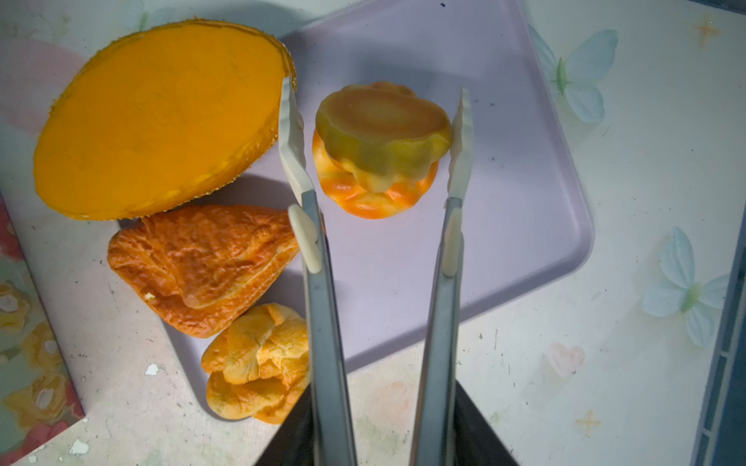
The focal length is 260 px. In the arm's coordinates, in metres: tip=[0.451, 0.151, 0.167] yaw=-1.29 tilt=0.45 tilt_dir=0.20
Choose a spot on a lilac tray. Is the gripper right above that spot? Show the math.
Lilac tray: pixel (431, 46)
Spot straight below the gripper: (371, 300)
Error right in the image ≈ 0.055 m
Error up in the image ≈ 0.213 m
Image right, in the arm's axes = (cos(yaw), sin(yaw)) = (cos(-1.29), sin(-1.29)) = (0.277, -0.961)
Image up, in the arm's axes = (-sin(yaw), cos(yaw)) = (0.961, 0.277)
Move = error right * image right + error up * image up = 0.055 * (0.277, -0.961) + 0.213 * (0.961, 0.277) = (0.220, 0.006) m
Goal = tip + move = (0.451, 0.151) + (0.220, 0.006) = (0.671, 0.157) m
Distance to move = sqrt(0.220^2 + 0.006^2) = 0.220 m
Lined up (within 0.02 m)? 0.220 >= 0.02, so no
